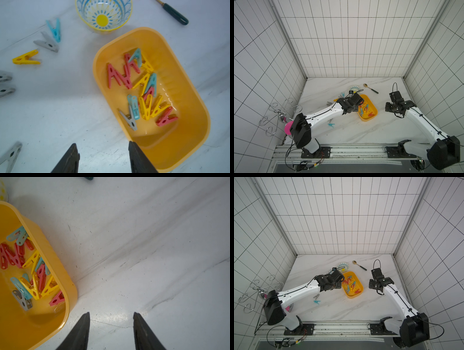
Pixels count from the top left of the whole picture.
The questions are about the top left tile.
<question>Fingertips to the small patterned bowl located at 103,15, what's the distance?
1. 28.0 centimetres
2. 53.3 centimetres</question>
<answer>1. 28.0 centimetres</answer>
